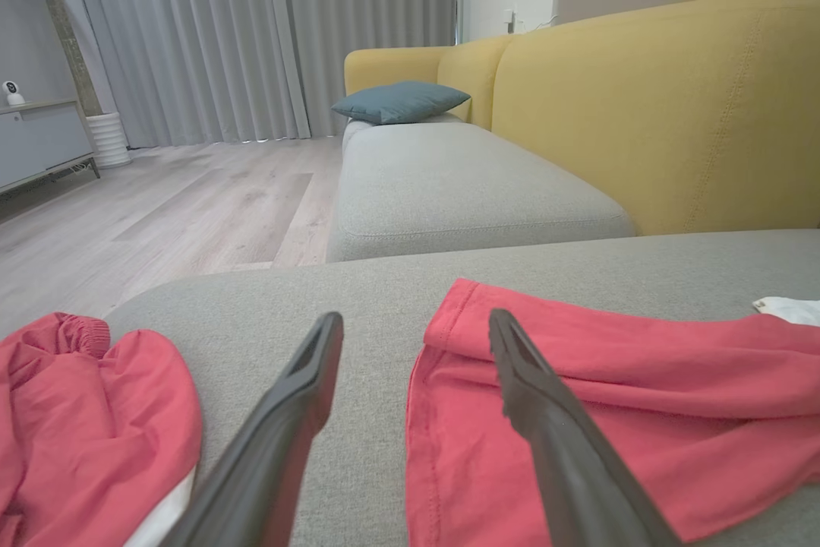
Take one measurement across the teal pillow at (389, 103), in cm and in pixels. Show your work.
Physical size ≈ 63.5 cm
Edge pixels: (334, 111), (467, 94)
Size in pixels = √((467 − 334)² + (111 − 94)²) = 134 px
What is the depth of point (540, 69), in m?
1.086
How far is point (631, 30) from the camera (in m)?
0.732
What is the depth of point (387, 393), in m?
0.257
